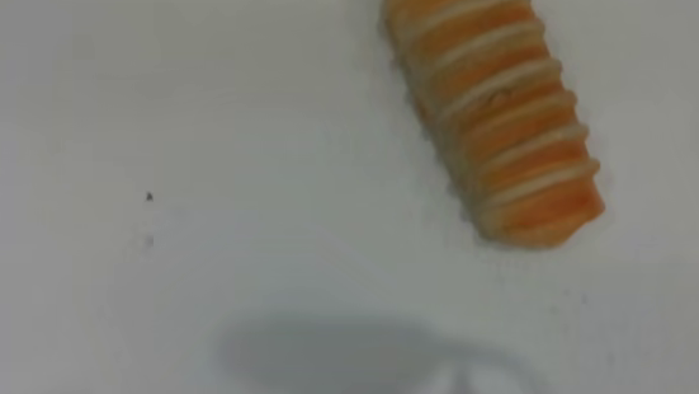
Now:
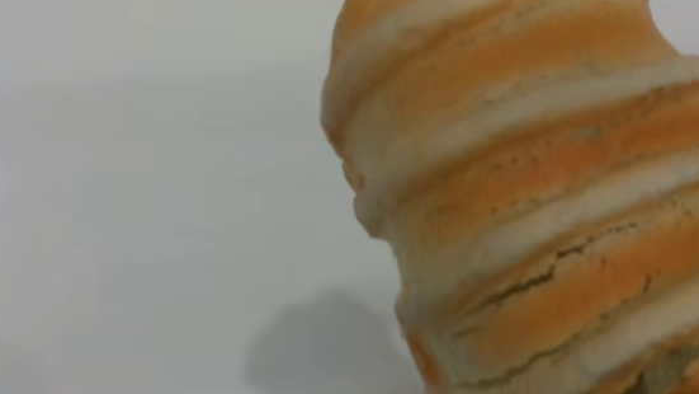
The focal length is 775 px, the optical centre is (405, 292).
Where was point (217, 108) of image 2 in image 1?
out of view
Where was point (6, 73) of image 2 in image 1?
out of view
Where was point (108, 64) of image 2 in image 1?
out of view
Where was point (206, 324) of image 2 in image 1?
out of view
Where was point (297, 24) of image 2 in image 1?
out of view
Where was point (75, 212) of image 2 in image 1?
out of view
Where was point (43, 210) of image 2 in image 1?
out of view
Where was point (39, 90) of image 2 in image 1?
out of view
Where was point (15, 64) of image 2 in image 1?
out of view
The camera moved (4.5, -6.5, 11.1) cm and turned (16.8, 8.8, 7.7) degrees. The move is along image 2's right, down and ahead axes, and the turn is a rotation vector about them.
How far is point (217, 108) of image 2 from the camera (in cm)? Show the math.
Same point in image 1: out of view, so can't triangulate
Depth ≈ 34.1 cm
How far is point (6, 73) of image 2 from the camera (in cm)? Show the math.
Same point in image 1: out of view, so can't triangulate
Depth ≈ 32.7 cm
